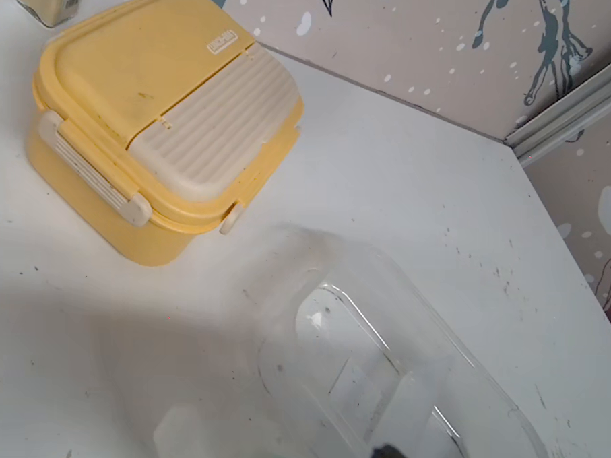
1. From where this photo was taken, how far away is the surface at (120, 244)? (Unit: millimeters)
The depth of the surface at (120, 244) is 279mm.
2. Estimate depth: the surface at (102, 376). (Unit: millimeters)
The surface at (102, 376) is at a depth of 246mm.
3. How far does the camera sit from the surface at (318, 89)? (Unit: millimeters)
From the lens, the surface at (318, 89) is about 574mm away.
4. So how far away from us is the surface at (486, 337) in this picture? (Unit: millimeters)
Judging by eye, the surface at (486, 337) is 520mm from the camera.
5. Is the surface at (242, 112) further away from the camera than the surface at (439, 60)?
no
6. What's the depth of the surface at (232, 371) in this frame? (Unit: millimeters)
Looking through the camera, the surface at (232, 371) is about 306mm away.
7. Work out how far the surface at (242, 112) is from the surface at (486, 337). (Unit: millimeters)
A string stretched from the surface at (242, 112) to the surface at (486, 337) would measure 346mm.
